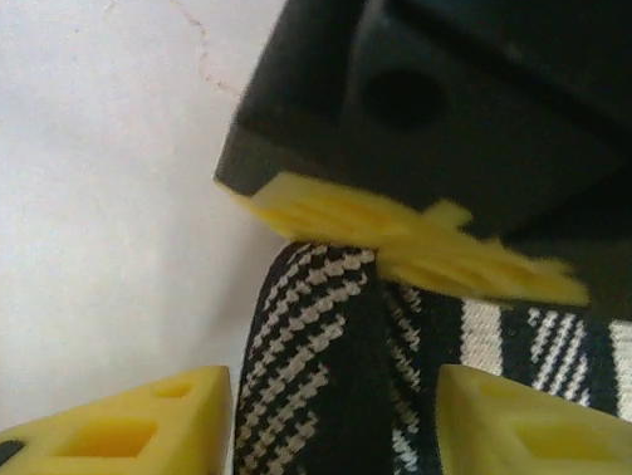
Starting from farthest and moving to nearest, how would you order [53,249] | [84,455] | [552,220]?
[53,249] > [84,455] > [552,220]

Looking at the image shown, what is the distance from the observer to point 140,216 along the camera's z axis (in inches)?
4.11

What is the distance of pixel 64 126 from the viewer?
10.3 cm

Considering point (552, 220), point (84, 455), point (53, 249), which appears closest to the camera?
point (552, 220)

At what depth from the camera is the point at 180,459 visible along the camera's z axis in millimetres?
63

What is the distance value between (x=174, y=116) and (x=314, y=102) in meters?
0.079

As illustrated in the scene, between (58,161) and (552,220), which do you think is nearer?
(552,220)

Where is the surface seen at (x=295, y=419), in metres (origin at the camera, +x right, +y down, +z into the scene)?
(-0.003, 0.026, 0.072)

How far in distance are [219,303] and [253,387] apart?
3.1 cm

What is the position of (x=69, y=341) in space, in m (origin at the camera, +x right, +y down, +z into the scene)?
(-0.048, 0.020, 0.098)

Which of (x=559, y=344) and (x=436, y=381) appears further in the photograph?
(x=559, y=344)

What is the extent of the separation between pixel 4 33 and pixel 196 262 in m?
0.062

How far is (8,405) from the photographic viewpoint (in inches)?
3.71

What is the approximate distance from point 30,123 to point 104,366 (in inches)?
2.03

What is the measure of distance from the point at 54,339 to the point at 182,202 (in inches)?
1.43

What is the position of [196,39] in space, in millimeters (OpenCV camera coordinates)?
(-28, -46, 112)

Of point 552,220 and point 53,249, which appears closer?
point 552,220

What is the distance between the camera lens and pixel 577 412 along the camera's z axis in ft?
0.238

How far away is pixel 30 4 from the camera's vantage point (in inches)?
4.08

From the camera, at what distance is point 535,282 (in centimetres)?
5.3

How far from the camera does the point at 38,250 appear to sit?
3.88 inches

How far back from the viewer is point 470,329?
106mm
